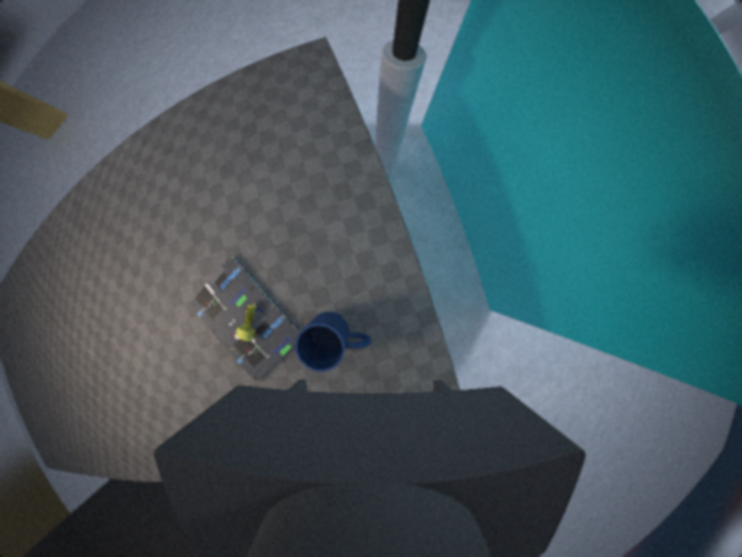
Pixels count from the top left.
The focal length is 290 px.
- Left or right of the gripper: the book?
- Left.
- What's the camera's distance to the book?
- 45.6 centimeters.
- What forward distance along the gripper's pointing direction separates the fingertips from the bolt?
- 28.1 centimeters.
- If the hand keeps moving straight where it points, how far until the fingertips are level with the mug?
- 31.3 centimeters.
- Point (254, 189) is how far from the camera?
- 46.1 centimeters.
